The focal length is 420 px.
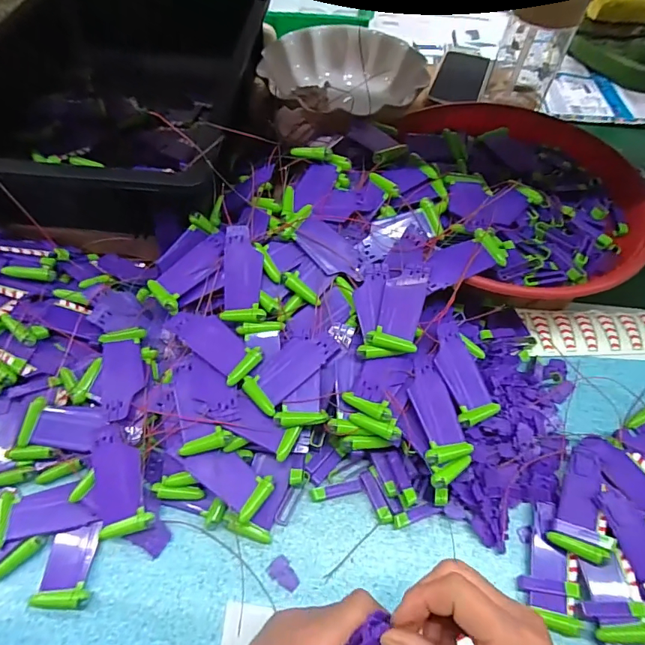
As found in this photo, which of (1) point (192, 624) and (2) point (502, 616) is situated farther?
(1) point (192, 624)

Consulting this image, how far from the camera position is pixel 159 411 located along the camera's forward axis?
0.38 m

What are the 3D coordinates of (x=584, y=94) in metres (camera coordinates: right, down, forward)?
(0.476, -0.415, 0.769)

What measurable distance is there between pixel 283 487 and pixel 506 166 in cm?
44.2

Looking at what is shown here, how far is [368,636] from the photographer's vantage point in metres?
0.24

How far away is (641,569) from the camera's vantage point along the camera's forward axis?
328 mm

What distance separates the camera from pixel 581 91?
0.77 metres

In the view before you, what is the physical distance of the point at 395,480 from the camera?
1.184 ft

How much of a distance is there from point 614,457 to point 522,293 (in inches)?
6.60

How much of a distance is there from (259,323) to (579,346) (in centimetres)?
34.5

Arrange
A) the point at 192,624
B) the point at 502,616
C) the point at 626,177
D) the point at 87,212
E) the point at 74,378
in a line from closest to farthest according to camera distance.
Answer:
the point at 502,616
the point at 192,624
the point at 74,378
the point at 87,212
the point at 626,177

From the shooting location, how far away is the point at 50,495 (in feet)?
1.19

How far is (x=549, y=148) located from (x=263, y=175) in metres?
0.39

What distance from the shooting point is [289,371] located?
379mm

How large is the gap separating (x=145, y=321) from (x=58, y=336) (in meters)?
0.08

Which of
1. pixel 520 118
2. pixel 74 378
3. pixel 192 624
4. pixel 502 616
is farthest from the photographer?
pixel 520 118

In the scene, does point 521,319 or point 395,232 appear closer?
point 395,232

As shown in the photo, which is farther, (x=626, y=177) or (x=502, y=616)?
(x=626, y=177)

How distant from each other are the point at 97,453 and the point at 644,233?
1.876 feet

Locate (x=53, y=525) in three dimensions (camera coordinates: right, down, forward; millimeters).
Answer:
(-223, 168, 351)

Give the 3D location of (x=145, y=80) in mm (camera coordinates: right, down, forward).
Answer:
(-255, -347, 608)

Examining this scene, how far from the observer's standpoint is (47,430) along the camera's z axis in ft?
1.23

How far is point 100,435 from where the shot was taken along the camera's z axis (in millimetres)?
360
